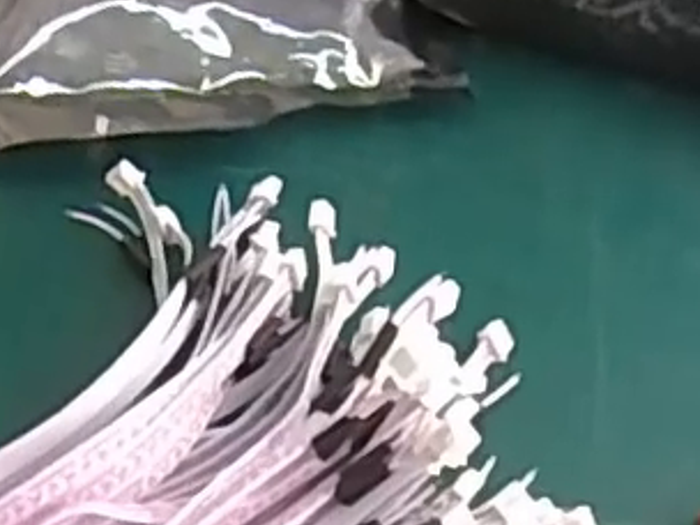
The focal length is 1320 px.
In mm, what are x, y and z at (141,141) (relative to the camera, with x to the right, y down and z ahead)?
(-66, -38, 411)

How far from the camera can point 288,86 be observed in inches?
17.05

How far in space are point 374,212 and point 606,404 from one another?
0.294 feet

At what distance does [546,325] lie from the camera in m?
0.388

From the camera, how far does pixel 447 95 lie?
44.0cm

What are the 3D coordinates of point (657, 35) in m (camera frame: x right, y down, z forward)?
(0.099, -0.073, 0.434)

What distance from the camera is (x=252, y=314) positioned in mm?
360

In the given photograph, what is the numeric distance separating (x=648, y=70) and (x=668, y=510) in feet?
0.505

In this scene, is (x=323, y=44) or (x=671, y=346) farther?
(x=323, y=44)

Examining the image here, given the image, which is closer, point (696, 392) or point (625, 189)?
point (696, 392)

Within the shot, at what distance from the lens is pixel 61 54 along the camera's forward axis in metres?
0.428

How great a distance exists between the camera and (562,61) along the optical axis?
44.8 centimetres

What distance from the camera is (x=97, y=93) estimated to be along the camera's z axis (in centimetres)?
42.5

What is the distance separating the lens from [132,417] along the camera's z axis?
336 millimetres

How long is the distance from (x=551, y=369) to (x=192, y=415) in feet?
0.346

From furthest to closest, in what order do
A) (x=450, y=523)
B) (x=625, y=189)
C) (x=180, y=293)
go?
(x=625, y=189)
(x=180, y=293)
(x=450, y=523)

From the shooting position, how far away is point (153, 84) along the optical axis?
43.2 centimetres

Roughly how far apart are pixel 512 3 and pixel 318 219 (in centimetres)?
11.3

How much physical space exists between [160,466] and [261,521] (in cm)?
3.1

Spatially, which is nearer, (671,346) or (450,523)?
(450,523)

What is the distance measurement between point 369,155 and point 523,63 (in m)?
0.068

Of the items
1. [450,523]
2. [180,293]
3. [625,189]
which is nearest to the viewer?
[450,523]

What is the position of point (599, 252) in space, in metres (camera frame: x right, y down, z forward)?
(0.076, -0.003, 0.406)
